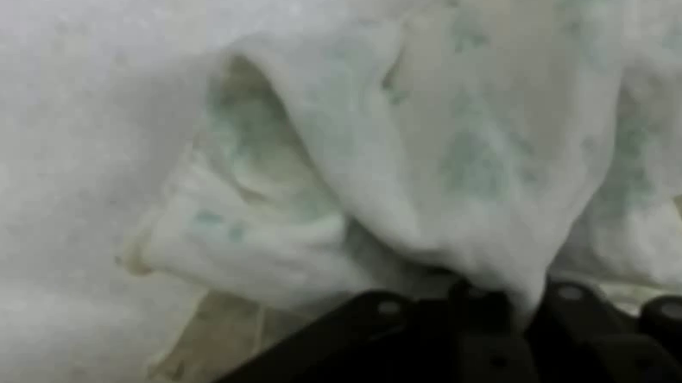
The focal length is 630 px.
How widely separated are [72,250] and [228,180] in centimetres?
4.4

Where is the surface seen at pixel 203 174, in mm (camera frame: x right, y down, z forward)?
(-29, -4, 137)

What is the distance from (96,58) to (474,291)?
0.308 feet

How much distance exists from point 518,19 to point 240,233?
2.82 inches

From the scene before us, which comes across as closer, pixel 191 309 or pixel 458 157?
pixel 458 157

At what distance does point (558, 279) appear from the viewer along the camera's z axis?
0.138m

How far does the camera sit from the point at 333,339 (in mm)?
109

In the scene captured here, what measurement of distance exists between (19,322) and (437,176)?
105 mm

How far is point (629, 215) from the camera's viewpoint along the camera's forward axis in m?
0.133

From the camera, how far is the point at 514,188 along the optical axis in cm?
12.5

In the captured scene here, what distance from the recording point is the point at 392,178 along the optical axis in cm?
13.1

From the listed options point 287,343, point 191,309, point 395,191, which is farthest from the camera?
point 191,309

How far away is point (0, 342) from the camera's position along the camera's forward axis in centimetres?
15.5

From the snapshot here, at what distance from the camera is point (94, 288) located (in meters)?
0.155

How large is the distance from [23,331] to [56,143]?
0.155ft

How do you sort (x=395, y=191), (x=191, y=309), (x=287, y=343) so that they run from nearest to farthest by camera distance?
1. (x=287, y=343)
2. (x=395, y=191)
3. (x=191, y=309)

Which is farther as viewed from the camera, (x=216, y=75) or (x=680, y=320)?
(x=216, y=75)

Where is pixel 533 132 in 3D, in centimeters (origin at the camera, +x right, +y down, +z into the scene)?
(3.9, -1.2, 12.5)

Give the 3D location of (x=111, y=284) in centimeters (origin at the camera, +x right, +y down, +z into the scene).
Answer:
(-5.5, 2.2, 15.5)

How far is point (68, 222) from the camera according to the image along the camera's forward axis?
149mm

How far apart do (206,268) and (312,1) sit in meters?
0.064

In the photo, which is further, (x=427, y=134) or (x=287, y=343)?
(x=427, y=134)

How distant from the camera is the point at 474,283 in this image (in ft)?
0.417
